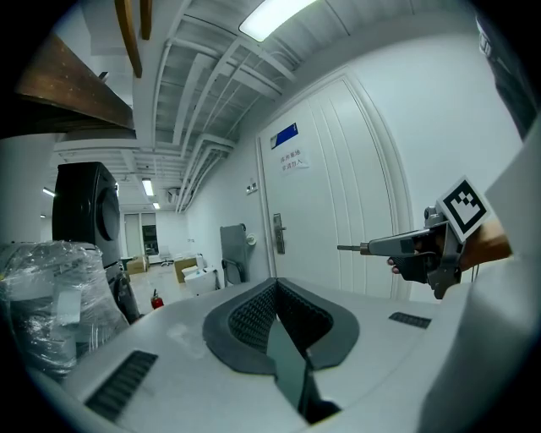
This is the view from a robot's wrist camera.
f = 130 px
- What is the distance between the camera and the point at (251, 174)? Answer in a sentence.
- The point at (251, 174) sits about 1.4 metres away.
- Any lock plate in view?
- yes
